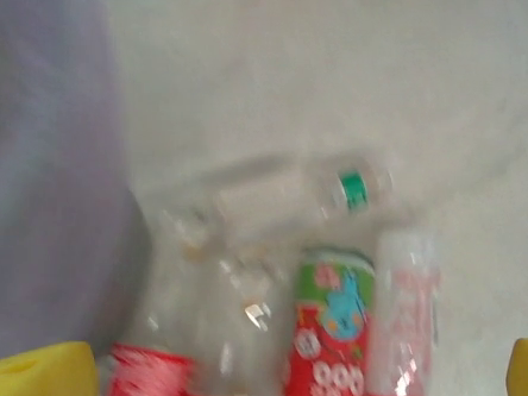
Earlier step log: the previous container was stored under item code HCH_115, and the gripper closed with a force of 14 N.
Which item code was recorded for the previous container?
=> The recorded item code was HCH_115.
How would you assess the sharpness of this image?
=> The image is noticeably blurred, and fine details are hard to make out.
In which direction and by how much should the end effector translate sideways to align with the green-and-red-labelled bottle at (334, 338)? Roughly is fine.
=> 3 cm right
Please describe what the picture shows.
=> Several clear bottles and a container with a colourful cartoon design lie on a pale grey surface, with a large greyish-purple object on the left and yellow gripper tips at the edges.
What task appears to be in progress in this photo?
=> Handling or sorting drink containers
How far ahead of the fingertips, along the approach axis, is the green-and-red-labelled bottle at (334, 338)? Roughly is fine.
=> approx. 19 cm
